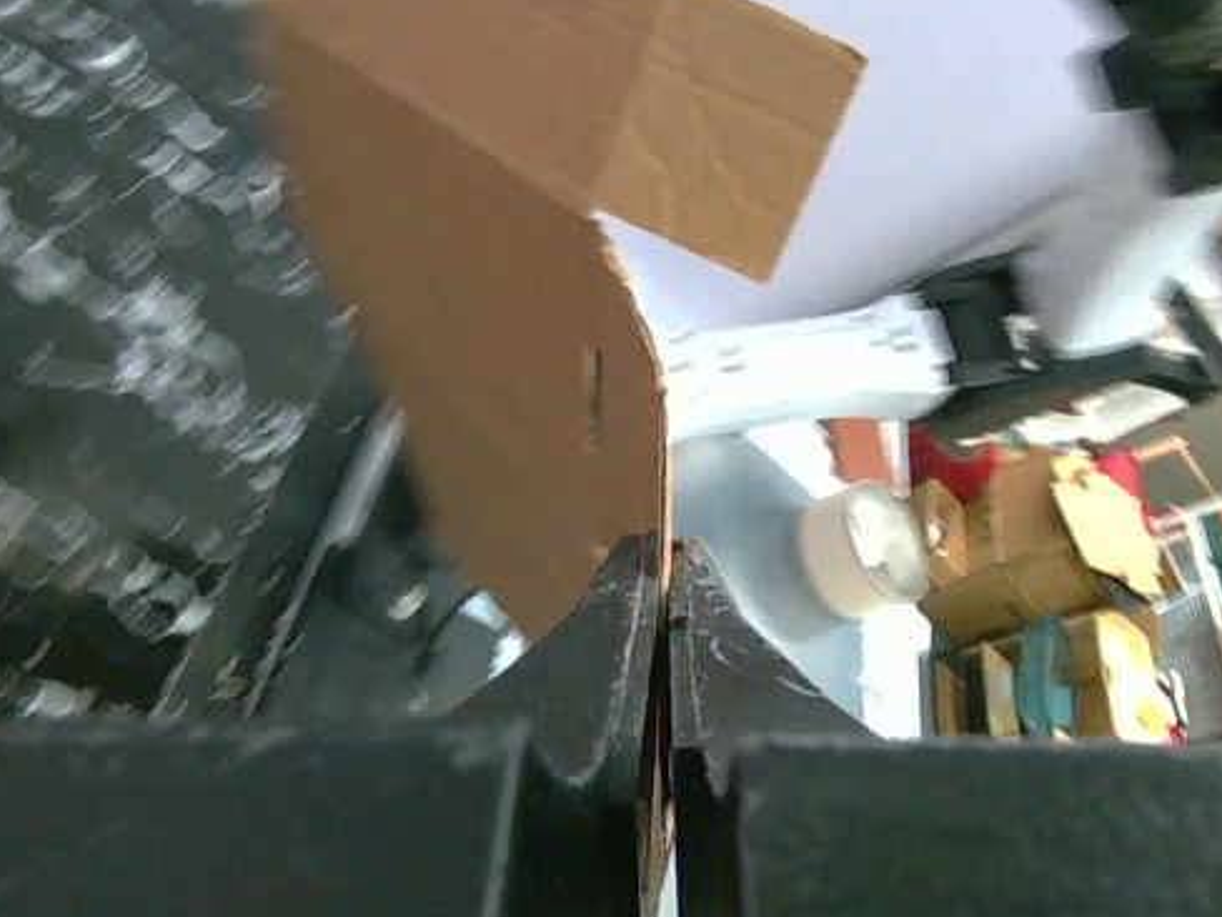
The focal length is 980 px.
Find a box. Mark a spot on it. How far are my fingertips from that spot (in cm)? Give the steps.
Where the fingertips would meet: pixel (659, 552), depth ≈ 14.9 cm
Box: pixel (1037, 547), depth ≈ 239.0 cm
Forward = object depth - fingertip depth = 239.0 - 14.9 = 224.1 cm
Right of the fingertips ≈ 89.9 cm
Down from the fingertips ≈ 28.0 cm
Distance = √(forward² + right² + down²) = √(224.1² + 89.9² + 28.0²) = 243.1 cm
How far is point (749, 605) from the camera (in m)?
0.782
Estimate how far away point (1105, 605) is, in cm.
247.9
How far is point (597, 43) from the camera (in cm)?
16.9
